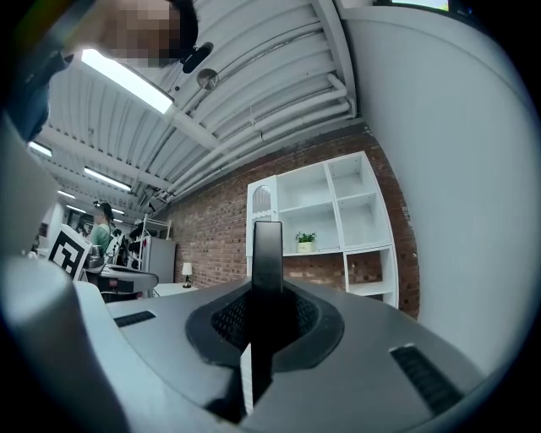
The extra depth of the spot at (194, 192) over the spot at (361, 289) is 1.75 meters.
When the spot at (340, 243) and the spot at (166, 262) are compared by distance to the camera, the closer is the spot at (340, 243).
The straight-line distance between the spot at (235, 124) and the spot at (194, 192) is 1.60 meters.
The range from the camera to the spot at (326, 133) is 1.27 meters.
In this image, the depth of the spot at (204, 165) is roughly 1.87 meters.
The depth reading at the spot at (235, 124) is 1.51 meters.
